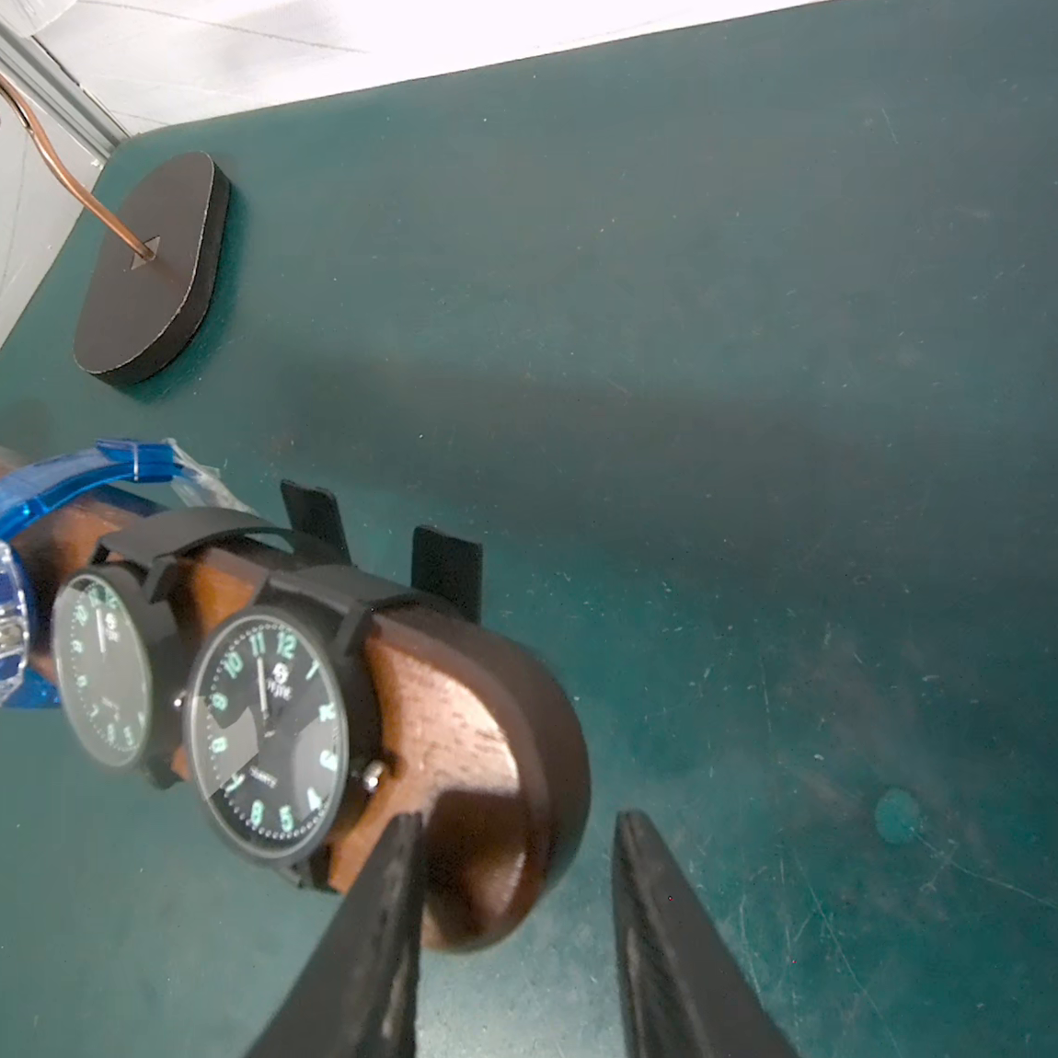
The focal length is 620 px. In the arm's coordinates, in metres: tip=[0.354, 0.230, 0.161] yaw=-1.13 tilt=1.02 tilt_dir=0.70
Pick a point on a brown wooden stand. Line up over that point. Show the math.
Brown wooden stand: at (484, 744)
Spot straight below the gripper: (511, 850)
Error right in the image ≈ -0.002 m
Error up in the image ≈ 0.013 m
Image right, in the arm's axes = (cos(yaw), sin(yaw)) = (cos(-1.13), sin(-1.13)) = (0.427, -0.904)
Image up, in the arm's axes = (-sin(yaw), cos(yaw)) = (0.904, 0.427)
Move = error right * image right + error up * image up = -0.002 * (0.427, -0.904) + 0.013 * (0.904, 0.427) = (0.011, 0.007) m
New position = tip + move = (0.354, 0.230) + (0.011, 0.007) = (0.365, 0.237) m
Distance to move = sqrt(0.011^2 + 0.007^2) = 0.013 m
Lined up already (within 0.02 m)? 0.013 < 0.02, so yes
